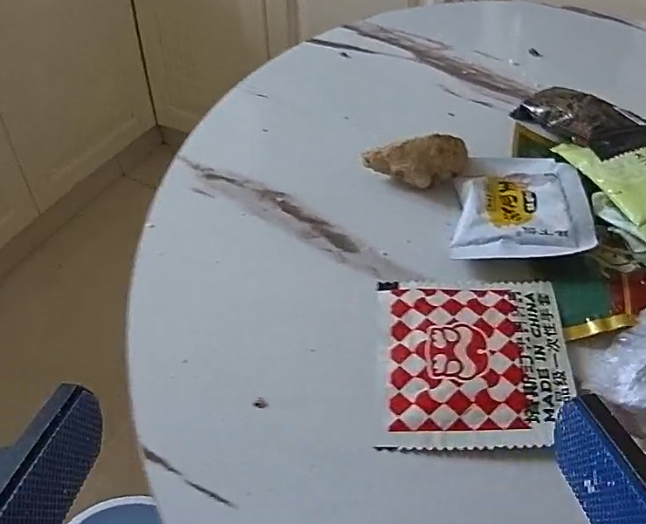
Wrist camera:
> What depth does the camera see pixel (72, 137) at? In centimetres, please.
122.0 centimetres
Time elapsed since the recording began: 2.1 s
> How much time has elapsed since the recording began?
2.1 seconds
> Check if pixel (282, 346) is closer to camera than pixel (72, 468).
No
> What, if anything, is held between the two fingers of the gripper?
The gripper is not holding anything between its fingers.
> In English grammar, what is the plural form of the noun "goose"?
Geese
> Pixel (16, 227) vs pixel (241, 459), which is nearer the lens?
Pixel (241, 459)
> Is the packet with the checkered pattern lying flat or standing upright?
Lying flat
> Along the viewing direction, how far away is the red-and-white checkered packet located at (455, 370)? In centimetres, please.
18.0 centimetres
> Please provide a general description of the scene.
A round white table with brown marble-like veining holds several small packets and wrappers, along with a knobbly tan object. A red-and-white checkered packet lies near the front, and two dark blue gripper fingers appear at the lower edges. Cream-coloured cabinet fronts and a tan floor are visible behind and beside the table.
